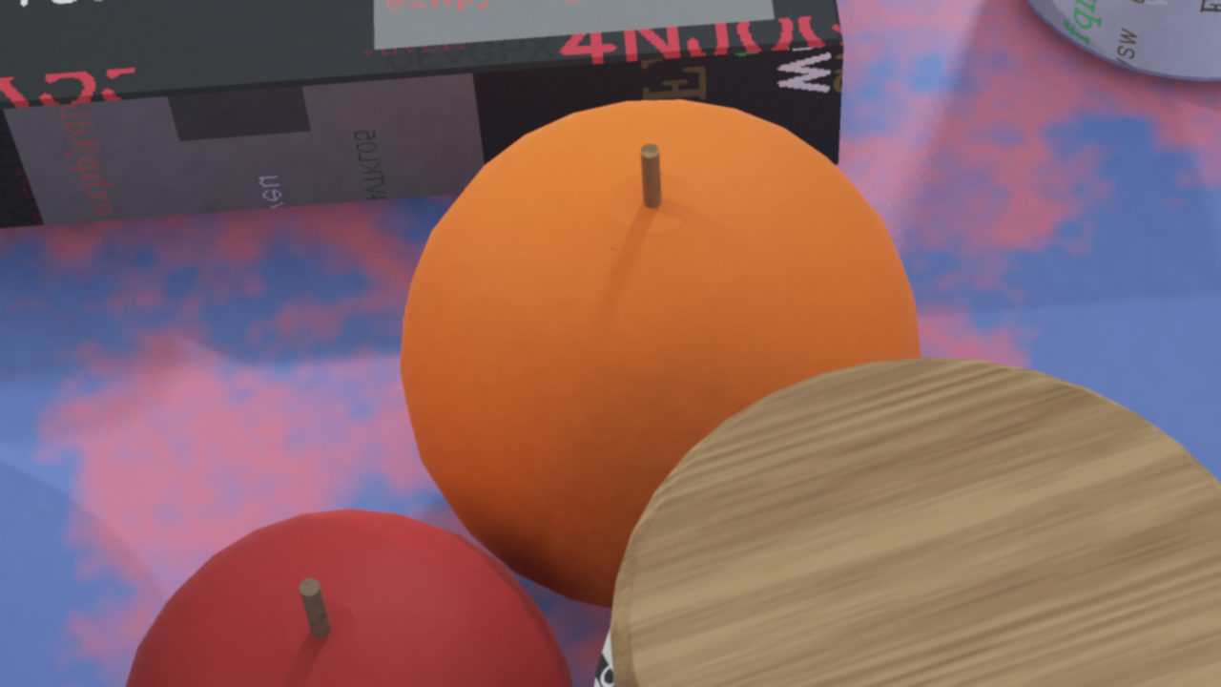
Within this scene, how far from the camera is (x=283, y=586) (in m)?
0.308

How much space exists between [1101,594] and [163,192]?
0.739ft

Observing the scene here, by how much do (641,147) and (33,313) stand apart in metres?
0.128

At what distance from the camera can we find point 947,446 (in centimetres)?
24.2

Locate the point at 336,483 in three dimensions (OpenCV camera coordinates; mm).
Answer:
(-43, 22, 384)

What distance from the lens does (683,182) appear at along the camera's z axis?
1.074ft

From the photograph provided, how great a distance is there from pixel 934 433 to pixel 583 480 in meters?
0.086

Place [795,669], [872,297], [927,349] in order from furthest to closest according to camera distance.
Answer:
[927,349] > [872,297] > [795,669]

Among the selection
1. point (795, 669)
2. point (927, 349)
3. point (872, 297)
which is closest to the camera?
point (795, 669)

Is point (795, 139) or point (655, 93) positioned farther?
point (655, 93)

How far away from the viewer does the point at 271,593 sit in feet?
1.008

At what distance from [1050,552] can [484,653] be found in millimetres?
94

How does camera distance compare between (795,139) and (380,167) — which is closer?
(795,139)

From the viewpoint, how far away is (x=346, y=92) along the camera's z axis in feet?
1.302

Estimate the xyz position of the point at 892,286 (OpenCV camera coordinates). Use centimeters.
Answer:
(3.9, -0.8, 33.7)

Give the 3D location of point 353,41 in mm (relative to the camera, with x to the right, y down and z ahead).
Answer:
(-42, -50, 400)

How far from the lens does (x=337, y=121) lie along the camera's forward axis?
0.402m

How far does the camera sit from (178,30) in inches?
15.87

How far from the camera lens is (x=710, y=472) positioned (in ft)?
0.793

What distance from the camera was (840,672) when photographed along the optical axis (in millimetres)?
228

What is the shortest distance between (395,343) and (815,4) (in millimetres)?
89

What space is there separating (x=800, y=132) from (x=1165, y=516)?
0.604 feet

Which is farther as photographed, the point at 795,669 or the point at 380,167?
the point at 380,167
